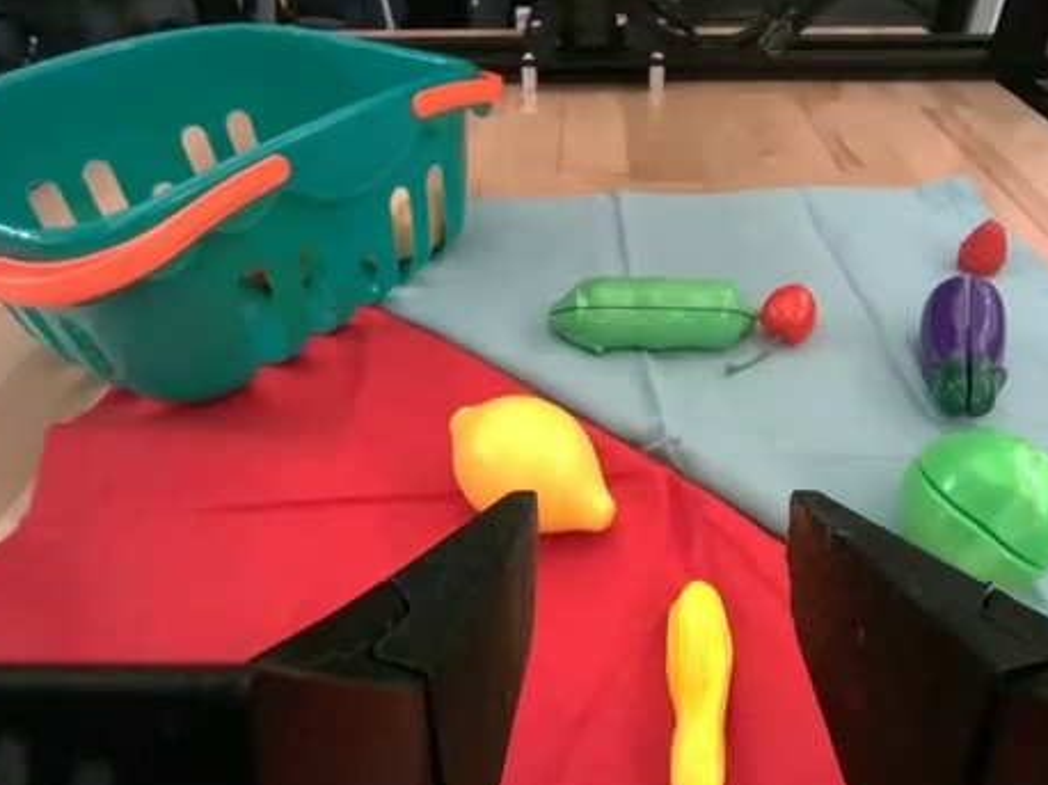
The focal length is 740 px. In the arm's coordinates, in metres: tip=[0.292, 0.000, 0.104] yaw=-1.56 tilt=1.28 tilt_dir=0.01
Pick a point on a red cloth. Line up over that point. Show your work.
Red cloth: pixel (204, 516)
Going straight down, the gripper lands: below the picture
Offset right in the picture ≈ -0.145 m
Offset up in the picture ≈ 0.099 m
Picture right, in the arm's axes = (cos(yaw), sin(yaw)) = (cos(-1.56), sin(-1.56)) = (0.011, -1.000)
Picture up, in the arm's axes = (-sin(yaw), cos(yaw)) = (1.000, 0.011)
Move = offset right × picture right + offset up × picture up = -0.145 × (0.011, -1.000) + 0.099 × (1.000, 0.011) = (0.097, 0.146) m
Goal = tip + move = (0.292, 0.000) + (0.097, 0.146) = (0.389, 0.146) m
Distance to move = √(0.097² + 0.146²) = 0.175 m
Already lined up (within 0.02 m)? 0.175 ≥ 0.02, so no
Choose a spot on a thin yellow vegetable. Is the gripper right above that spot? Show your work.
Thin yellow vegetable: pixel (696, 680)
Going straight down, the gripper lands: below the picture
Offset right in the picture ≈ 0.014 m
Offset up in the picture ≈ 0.034 m
Picture right, in the arm's axes = (cos(yaw), sin(yaw)) = (cos(-1.56), sin(-1.56)) = (0.011, -1.000)
Picture up, in the arm's axes = (-sin(yaw), cos(yaw)) = (1.000, 0.011)
Move = offset right × picture right + offset up × picture up = 0.014 × (0.011, -1.000) + 0.034 × (1.000, 0.011) = (0.034, -0.014) m
Goal = tip + move = (0.292, 0.000) + (0.034, -0.014) = (0.326, -0.014) m
Distance to move = √(0.034² + (-0.014)²) = 0.037 m
Lined up (within 0.02 m)? 0.037 ≥ 0.02, so no
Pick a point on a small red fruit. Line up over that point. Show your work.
Small red fruit: pixel (790, 314)
Going straight down, the gripper lands: below the picture
Offset right in the picture ≈ 0.071 m
Offset up in the picture ≈ 0.202 m
Picture right, in the arm's axes = (cos(yaw), sin(yaw)) = (cos(-1.56), sin(-1.56)) = (0.011, -1.000)
Picture up, in the arm's axes = (-sin(yaw), cos(yaw)) = (1.000, 0.011)
Move = offset right × picture right + offset up × picture up = 0.071 × (0.011, -1.000) + 0.202 × (1.000, 0.011) = (0.203, -0.069) m
Goal = tip + move = (0.292, 0.000) + (0.203, -0.069) = (0.495, -0.069) m
Distance to move = √(0.203² + (-0.069)²) = 0.214 m
Already lined up (within 0.02 m)? 0.214 ≥ 0.02, so no
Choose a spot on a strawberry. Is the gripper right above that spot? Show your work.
Strawberry: pixel (980, 248)
Going straight down, the gripper lands: below the picture
Offset right in the picture ≈ 0.179 m
Offset up in the picture ≈ 0.265 m
Picture right, in the arm's axes = (cos(yaw), sin(yaw)) = (cos(-1.56), sin(-1.56)) = (0.011, -1.000)
Picture up, in the arm's axes = (-sin(yaw), cos(yaw)) = (1.000, 0.011)
Move = offset right × picture right + offset up × picture up = 0.179 × (0.011, -1.000) + 0.265 × (1.000, 0.011) = (0.267, -0.176) m
Goal = tip + move = (0.292, 0.000) + (0.267, -0.176) = (0.559, -0.176) m
Distance to move = √(0.267² + (-0.176)²) = 0.320 m
Lined up (within 0.02 m)? 0.320 ≥ 0.02, so no
